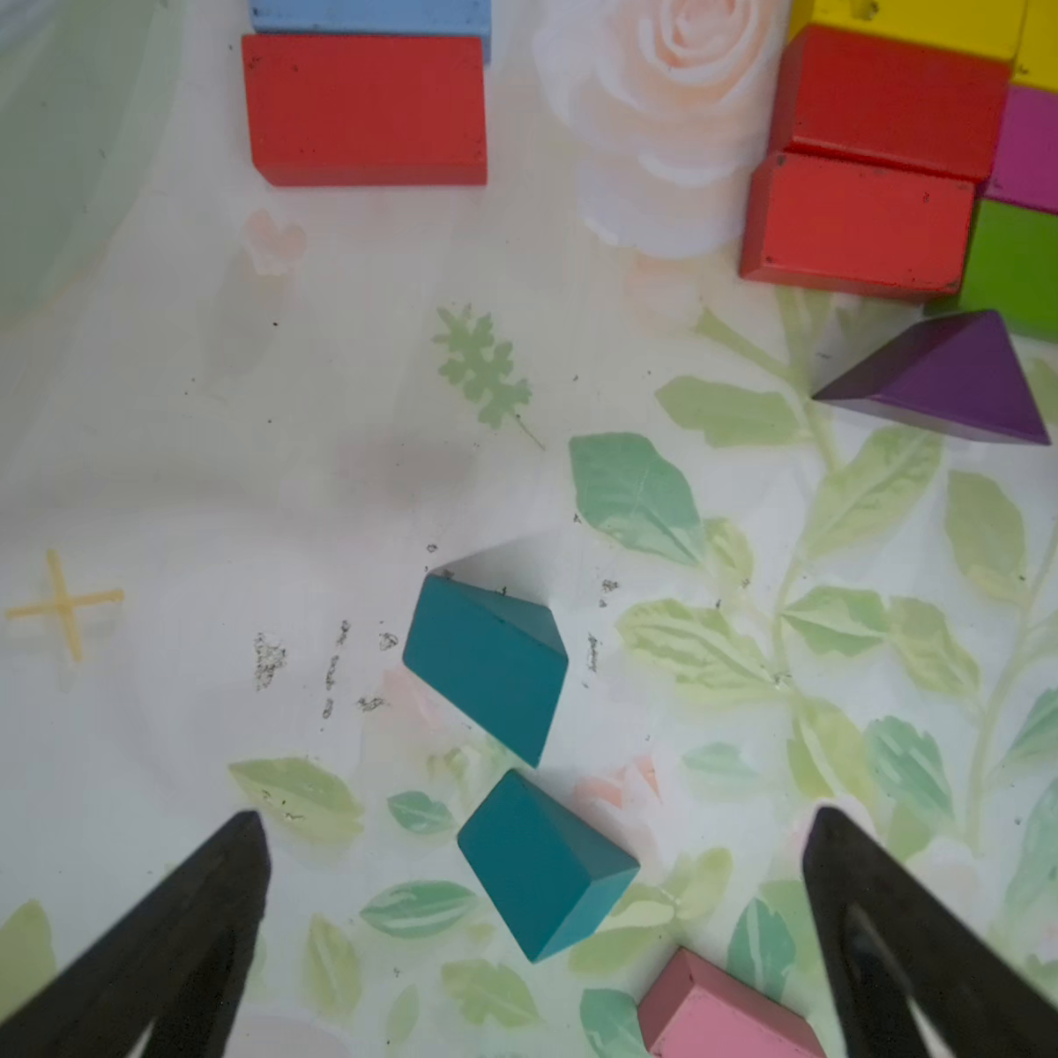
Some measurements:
the teal triangle near (486, 664) → the teal brick near (546, 865) length: 65 mm
the teal brick major axis length: 51 mm
